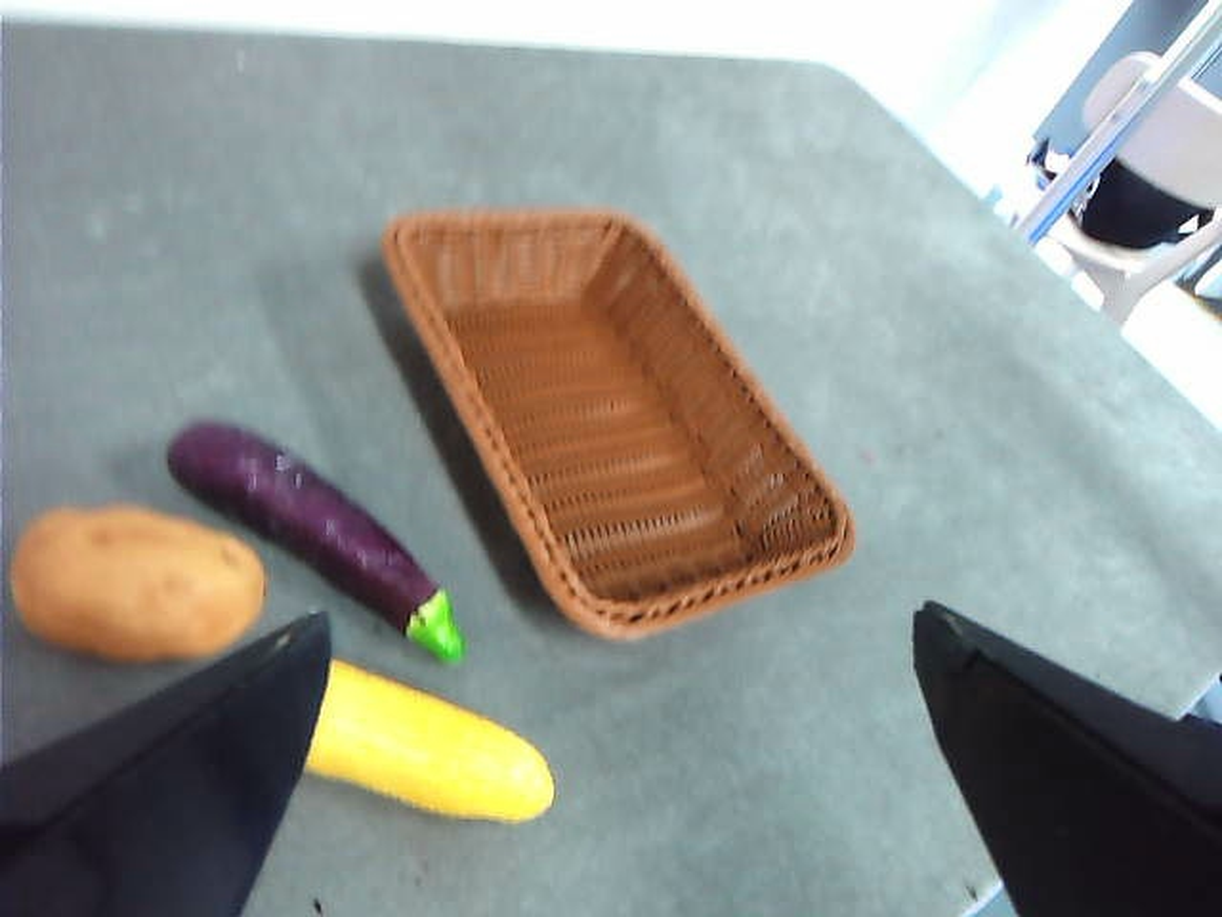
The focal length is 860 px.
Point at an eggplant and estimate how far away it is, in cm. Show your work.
Position in the image: (304, 518)
Edges: (179, 432), (451, 612)
Size in pixels = √((451 - 179)² + (612 - 432)²) = 326 px
Actual size ≈ 15.3 cm
Depth = focal length × actual size / size in pixels = 860 × 15.3 / 326 = 40.4 cm
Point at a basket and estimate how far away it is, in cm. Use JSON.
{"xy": [611, 411], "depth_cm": 56.3}
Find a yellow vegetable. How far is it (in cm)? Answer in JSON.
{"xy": [432, 751], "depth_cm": 35.0}
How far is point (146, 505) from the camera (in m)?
0.412
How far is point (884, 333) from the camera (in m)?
0.744
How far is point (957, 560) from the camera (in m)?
0.598
